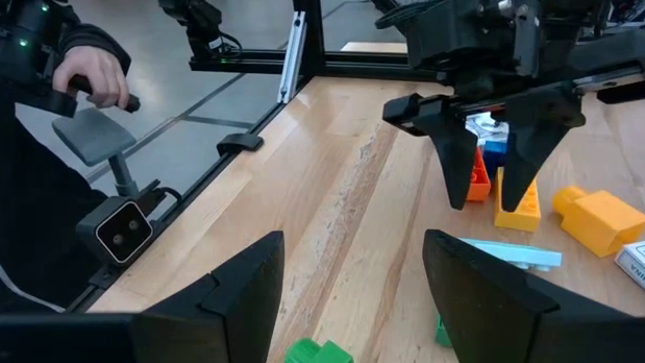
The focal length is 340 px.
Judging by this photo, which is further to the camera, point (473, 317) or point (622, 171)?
point (622, 171)

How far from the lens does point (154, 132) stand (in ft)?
7.335

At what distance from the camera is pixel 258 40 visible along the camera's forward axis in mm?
3160

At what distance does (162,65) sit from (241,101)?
4.548 ft

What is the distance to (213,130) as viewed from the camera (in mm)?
2178

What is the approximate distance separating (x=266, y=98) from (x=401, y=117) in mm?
2310

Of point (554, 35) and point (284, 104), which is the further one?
point (284, 104)

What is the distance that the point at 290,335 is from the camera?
23.8cm

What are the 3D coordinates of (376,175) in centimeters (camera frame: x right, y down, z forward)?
(5.9, -0.6, 36.9)

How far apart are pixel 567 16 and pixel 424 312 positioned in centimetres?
20.8

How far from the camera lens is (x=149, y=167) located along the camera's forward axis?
1.910 metres

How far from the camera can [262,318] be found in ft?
0.261

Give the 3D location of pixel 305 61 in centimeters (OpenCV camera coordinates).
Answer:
(-2.9, -20.9, 58.9)

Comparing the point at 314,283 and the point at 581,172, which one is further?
the point at 581,172

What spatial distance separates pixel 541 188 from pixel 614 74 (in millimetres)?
167

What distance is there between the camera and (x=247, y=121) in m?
2.230

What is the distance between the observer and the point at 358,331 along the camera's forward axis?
0.773ft

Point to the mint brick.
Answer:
[506, 252]
